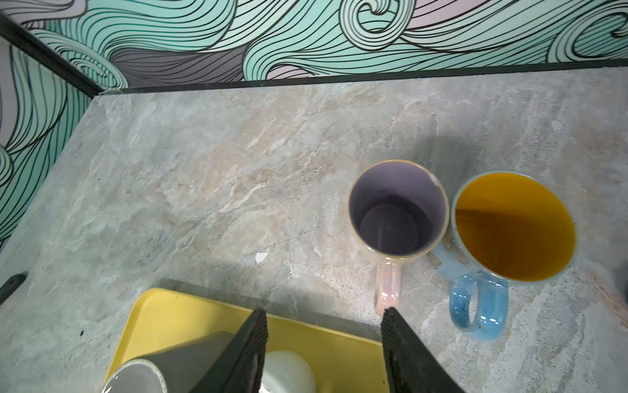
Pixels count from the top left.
[request] Would pushing the blue mug near (513, 228) away from the pink mug near (397, 207) send it rightward in this image?
[reply] Yes
[request] If this photo were flipped vertically, would the blue mug near (513, 228) appear on the right or left side of the gripper?
[reply] Right
[request] To bring the pink mug near (397, 207) within the gripper's grasp, should the gripper travel toward the camera image's right side?
[reply] Yes
